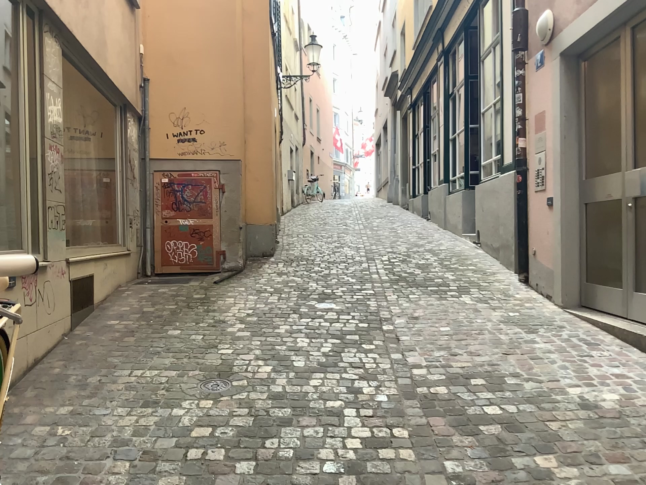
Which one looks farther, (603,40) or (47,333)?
(603,40)

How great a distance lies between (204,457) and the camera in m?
2.25

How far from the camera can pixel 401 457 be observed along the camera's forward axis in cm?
226

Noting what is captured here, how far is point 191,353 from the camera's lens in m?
3.53

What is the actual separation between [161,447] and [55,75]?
2.67m

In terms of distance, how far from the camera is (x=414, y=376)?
3166mm

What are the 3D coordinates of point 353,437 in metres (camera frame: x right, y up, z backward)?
(0.16, -0.87, -2.42)

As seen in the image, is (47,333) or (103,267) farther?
(103,267)

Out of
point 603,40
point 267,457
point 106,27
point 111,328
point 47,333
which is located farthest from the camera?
point 106,27

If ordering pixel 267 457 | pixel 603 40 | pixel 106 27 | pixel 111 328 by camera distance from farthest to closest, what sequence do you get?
pixel 106 27, pixel 603 40, pixel 111 328, pixel 267 457

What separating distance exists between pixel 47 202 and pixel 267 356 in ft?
5.76

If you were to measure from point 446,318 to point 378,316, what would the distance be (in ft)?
1.82

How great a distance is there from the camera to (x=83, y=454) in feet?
7.42

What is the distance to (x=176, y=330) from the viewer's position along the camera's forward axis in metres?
4.01

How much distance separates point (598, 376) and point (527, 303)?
1969mm

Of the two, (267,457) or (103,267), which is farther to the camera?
(103,267)

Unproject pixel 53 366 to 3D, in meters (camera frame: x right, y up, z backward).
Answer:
(-1.59, -0.74, -3.24)

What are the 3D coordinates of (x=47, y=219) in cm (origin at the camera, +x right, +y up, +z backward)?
(-177, 15, -354)

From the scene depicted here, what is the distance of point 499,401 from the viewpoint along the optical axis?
2.77 metres

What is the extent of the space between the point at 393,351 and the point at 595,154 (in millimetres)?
2478

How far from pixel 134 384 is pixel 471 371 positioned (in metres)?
1.96

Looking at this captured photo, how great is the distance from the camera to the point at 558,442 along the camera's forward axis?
2350 millimetres

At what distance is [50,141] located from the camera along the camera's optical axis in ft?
11.8
